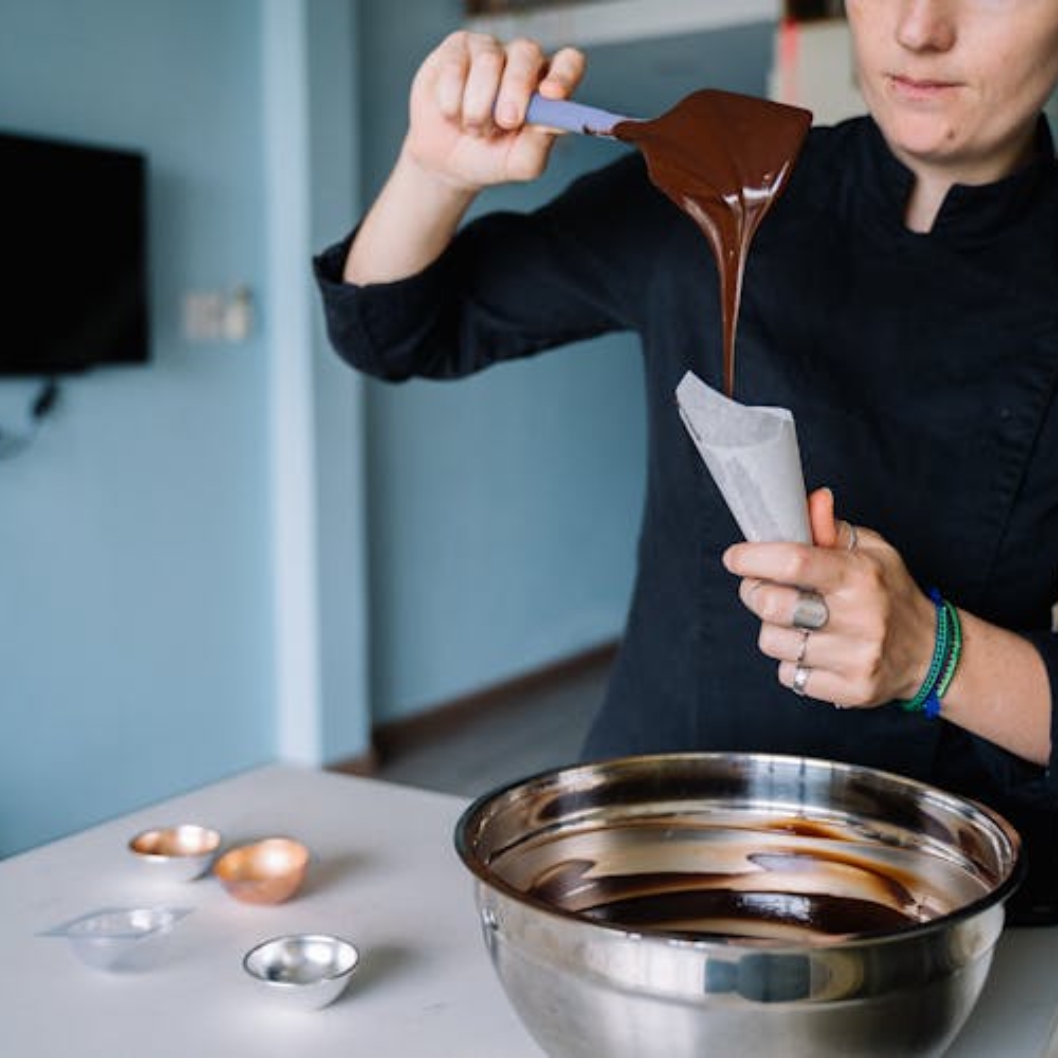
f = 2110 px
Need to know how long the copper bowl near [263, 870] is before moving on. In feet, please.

0.2

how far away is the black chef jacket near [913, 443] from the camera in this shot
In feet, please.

4.3

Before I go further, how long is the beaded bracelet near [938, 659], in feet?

0.2

